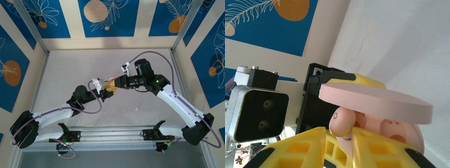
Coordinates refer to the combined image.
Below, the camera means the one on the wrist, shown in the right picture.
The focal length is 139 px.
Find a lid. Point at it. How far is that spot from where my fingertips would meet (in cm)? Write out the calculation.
Where the fingertips would meet: pixel (338, 133), depth ~ 9.4 cm
Lid: pixel (376, 101), depth ~ 6.0 cm
Ahead = object depth - fingertip depth = 6.0 - 9.4 = -3.4 cm
Right of the fingertips ~ 1.6 cm
Down from the fingertips ~ -2.6 cm
Total distance = sqrt(ahead**2 + right**2 + down**2) = sqrt((-3.4)**2 + 1.6**2 + (-2.6)**2) = 4.6 cm
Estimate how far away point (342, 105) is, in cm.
6.8
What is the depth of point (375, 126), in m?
0.086
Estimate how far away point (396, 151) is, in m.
0.061
